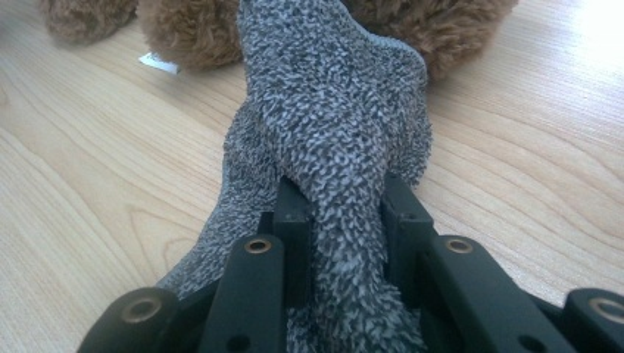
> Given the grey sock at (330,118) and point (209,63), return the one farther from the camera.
point (209,63)
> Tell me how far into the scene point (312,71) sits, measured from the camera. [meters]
0.092
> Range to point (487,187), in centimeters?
13.4
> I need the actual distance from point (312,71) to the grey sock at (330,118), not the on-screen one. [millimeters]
16
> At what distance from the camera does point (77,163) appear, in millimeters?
170
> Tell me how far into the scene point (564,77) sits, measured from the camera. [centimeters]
15.9
